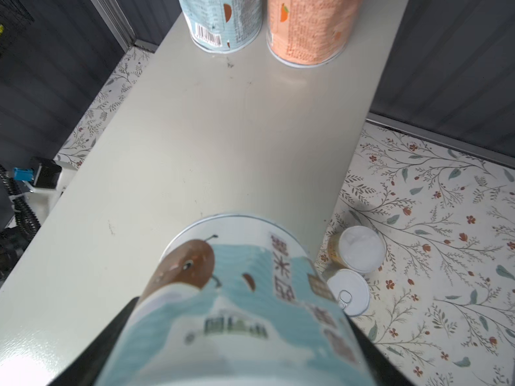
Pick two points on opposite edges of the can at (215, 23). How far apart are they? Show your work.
Physical size ~ 7.0 cm
Opposite edges: (187, 23), (261, 23)
Size in the image = 261 - 187 = 74 px
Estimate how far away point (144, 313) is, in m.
0.061
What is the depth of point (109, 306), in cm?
16.1
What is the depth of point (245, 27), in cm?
19.7
